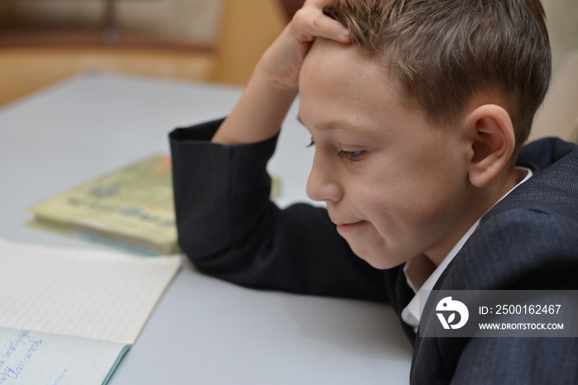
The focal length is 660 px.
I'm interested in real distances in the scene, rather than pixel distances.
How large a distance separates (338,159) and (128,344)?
261 mm

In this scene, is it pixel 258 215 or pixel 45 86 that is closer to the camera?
pixel 258 215

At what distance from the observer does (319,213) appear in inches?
30.9

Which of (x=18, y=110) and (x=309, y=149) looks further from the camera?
(x=18, y=110)

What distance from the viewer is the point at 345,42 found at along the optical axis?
21.9 inches

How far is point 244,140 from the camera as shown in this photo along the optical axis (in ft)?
2.50

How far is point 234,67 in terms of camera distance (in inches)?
79.9

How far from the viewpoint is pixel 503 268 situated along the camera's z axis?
459 millimetres

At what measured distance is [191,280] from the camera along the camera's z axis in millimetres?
766

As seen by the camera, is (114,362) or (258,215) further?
(258,215)

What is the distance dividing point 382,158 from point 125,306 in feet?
1.07

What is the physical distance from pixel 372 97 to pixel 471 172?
0.10 metres

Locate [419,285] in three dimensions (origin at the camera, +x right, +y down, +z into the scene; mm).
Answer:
(131, 94, 665)

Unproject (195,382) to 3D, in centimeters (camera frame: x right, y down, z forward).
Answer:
(-8, 16, 57)

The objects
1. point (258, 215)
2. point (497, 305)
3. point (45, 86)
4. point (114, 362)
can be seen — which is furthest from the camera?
point (45, 86)

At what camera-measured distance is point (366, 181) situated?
55 centimetres

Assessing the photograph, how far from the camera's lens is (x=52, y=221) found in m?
0.88

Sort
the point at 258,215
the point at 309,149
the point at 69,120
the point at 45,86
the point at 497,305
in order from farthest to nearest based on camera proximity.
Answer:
the point at 45,86, the point at 69,120, the point at 309,149, the point at 258,215, the point at 497,305

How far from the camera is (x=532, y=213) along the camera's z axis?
47 centimetres

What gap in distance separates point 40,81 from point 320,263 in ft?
5.16

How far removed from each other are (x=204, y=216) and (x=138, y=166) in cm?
38

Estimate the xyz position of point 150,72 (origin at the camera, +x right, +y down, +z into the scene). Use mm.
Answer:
(-453, -394, 2158)

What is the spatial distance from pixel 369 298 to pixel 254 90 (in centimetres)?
27
